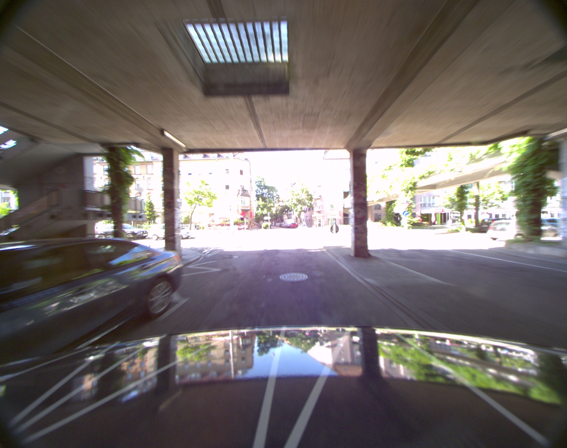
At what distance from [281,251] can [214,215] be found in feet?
105

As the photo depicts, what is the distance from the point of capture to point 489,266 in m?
7.31

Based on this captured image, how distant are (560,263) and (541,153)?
504 cm

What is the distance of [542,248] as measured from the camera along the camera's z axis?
27.6 ft

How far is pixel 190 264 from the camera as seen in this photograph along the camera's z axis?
8.30 meters

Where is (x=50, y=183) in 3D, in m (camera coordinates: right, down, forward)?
(-11.64, -2.12, 9.90)

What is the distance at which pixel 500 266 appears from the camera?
708cm

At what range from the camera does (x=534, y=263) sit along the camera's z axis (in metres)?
7.83

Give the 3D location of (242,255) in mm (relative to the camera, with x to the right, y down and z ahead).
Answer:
(-2238, 1527, 10502)

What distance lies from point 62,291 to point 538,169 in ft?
51.9

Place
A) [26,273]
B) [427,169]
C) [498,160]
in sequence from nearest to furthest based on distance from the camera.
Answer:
1. [26,273]
2. [498,160]
3. [427,169]

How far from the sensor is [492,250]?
10076 mm

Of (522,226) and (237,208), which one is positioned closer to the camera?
(522,226)

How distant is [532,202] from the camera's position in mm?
9145

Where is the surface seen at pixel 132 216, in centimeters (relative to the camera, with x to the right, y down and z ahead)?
(-827, -55, 1085)

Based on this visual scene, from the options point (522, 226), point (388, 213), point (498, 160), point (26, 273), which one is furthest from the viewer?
point (388, 213)

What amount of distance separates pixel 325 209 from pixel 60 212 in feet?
132

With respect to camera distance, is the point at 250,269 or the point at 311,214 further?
the point at 311,214

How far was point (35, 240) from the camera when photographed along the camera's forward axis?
8.87 metres

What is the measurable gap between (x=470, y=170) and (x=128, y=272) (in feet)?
61.2

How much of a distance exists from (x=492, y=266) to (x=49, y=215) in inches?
770

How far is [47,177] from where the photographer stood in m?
9.88

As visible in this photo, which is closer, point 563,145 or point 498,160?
point 563,145
